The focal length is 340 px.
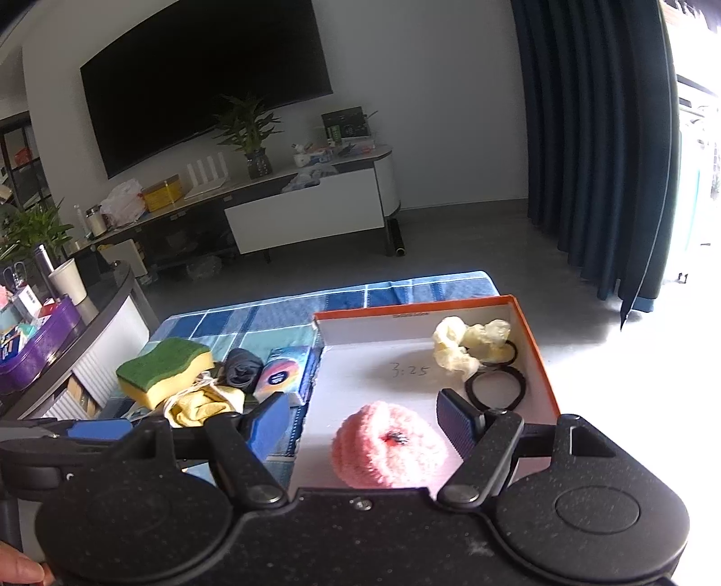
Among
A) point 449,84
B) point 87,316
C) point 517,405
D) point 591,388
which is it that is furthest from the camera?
point 449,84

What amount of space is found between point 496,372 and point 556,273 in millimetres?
980

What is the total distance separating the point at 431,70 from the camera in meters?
1.180

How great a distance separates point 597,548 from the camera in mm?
34

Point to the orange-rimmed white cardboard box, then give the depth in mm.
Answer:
(539, 361), 260 mm

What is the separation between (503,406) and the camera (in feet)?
0.916

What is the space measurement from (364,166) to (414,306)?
972 mm

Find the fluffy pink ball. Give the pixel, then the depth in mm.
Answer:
(388, 446), 209 mm

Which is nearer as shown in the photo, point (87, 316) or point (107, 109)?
point (87, 316)

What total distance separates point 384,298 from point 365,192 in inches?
30.70

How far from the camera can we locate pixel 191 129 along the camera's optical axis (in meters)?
1.284

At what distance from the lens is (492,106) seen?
1.250 meters

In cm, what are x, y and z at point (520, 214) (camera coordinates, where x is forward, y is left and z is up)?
(148.6, -78.6, 50.2)

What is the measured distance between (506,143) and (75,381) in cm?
182.4

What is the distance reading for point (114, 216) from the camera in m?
1.267

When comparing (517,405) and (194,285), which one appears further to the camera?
(194,285)

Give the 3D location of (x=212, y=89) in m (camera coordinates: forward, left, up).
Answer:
(1.171, 0.681, 1.037)

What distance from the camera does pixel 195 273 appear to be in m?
1.577

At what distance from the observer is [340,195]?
3.730 ft
